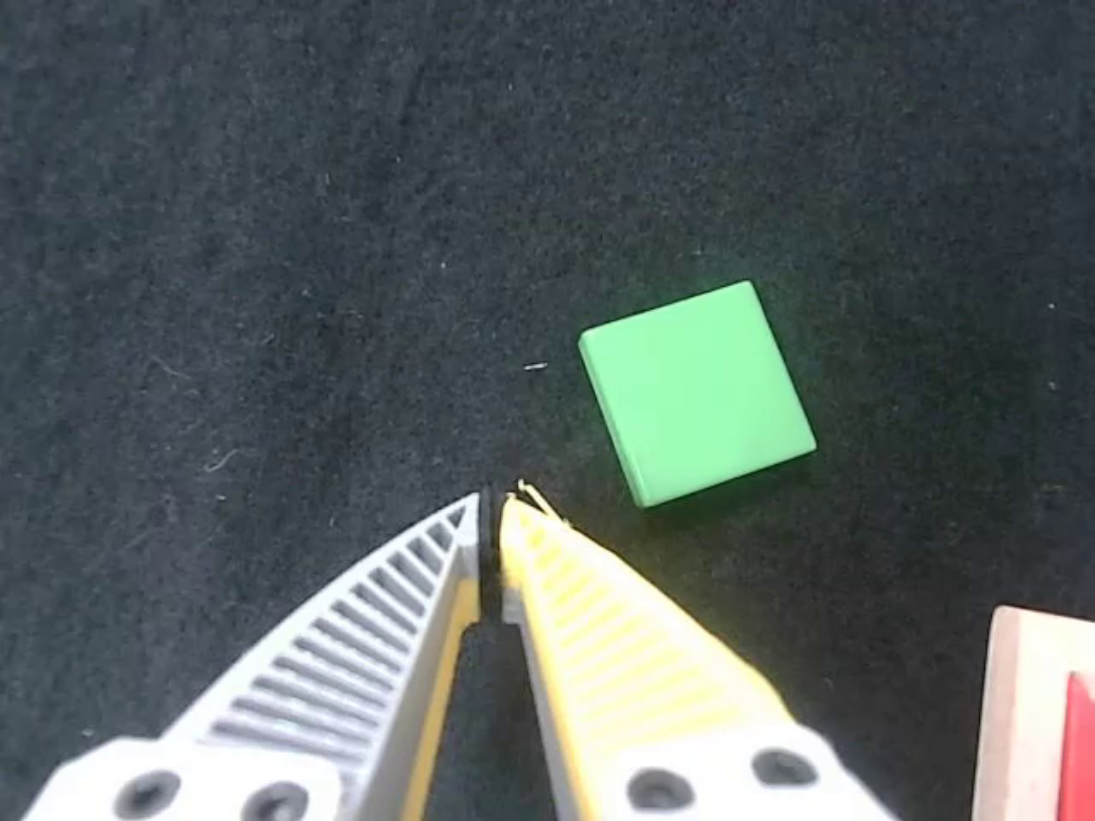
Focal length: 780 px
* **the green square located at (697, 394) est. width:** 1.4 in.
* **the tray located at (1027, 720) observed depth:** 5.6 in.
